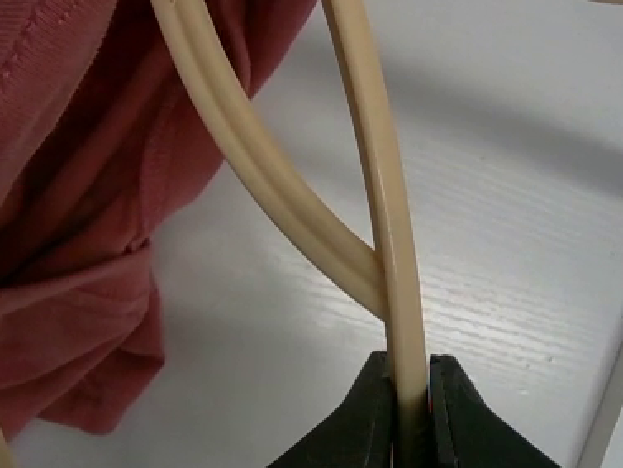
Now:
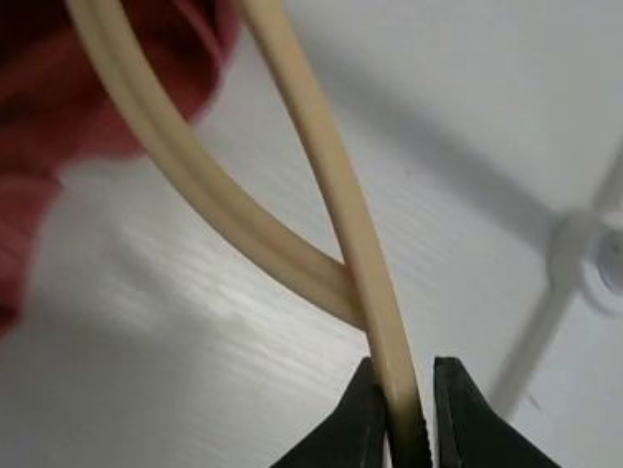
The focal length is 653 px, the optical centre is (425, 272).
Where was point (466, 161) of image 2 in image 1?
[541, 131]
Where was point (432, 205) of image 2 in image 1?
[513, 184]
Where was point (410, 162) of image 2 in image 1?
[483, 147]
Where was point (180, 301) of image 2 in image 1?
[293, 323]
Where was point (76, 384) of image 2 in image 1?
[220, 410]
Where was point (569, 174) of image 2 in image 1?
out of view
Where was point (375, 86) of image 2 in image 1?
[434, 82]
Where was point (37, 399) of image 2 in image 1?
[191, 428]
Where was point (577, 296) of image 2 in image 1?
out of view
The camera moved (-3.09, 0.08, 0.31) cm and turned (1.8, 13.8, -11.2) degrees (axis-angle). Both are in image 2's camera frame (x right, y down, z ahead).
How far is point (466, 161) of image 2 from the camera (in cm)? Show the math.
In image 1: (541, 131)
Lens distortion: small
Without the rotation = (541, 131) rotated by (-1.8, -13.8, 11.2) degrees = (406, 164)
Parallax in x = 406 − 466 = -60 px
Pixels from centre = 406 − 425 = -19 px
Depth = (focal length × move right − pixels from centre × move ahead) ÷ parallax = (653 × (-3.09) − (-19) × 0.31) ÷ (-60) = (-2017.77 − (-5.89)) ÷ (-60) = -2011.88 ÷ (-60) = 33.5 cm
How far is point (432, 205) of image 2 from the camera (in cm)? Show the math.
In image 1: (513, 184)
Lens distortion: small
Without the rotation = (513, 184) rotated by (-1.8, -13.8, 11.2) degrees = (369, 209)
Parallax in x = 369 − 432 = -63 px
Pixels from centre = 369 − 425 = -56 px
Depth = (focal length × move right − pixels from centre × move ahead) ÷ parallax = (653 × (-3.09) − (-56) × 0.31) ÷ (-63) = (-2017.77 − (-17.36)) ÷ (-63) = -2000.41 ÷ (-63) = 31.8 cm
